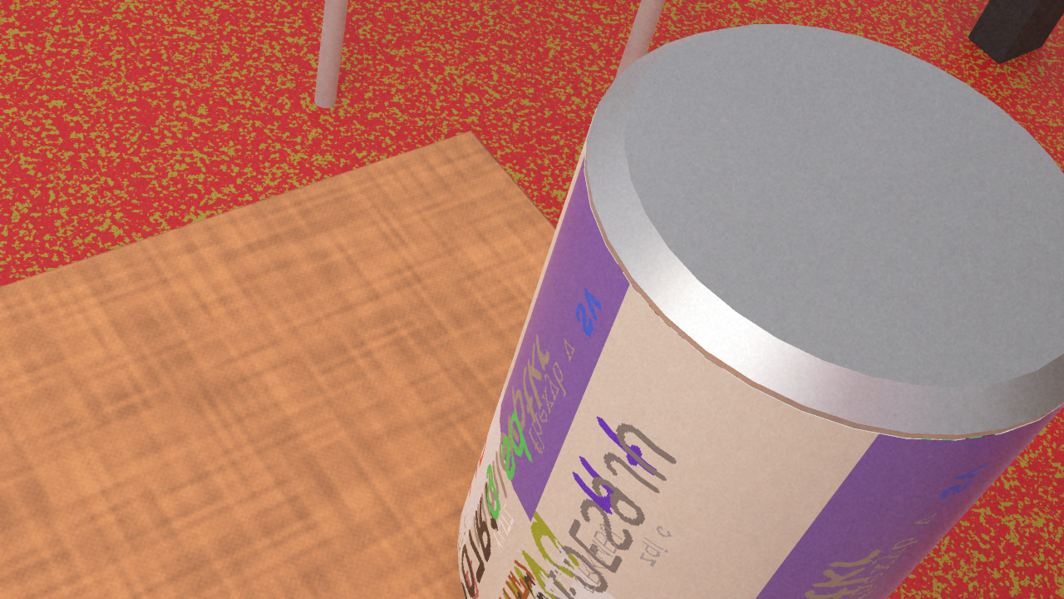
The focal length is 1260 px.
* **range pixel column 493, row 33 to pixel column 579, row 477 (meters):** 1.73
* **pixel column 871, row 384 depth estimate (meters):** 0.15
* **depth at pixel column 493, row 33 (meters):** 1.86
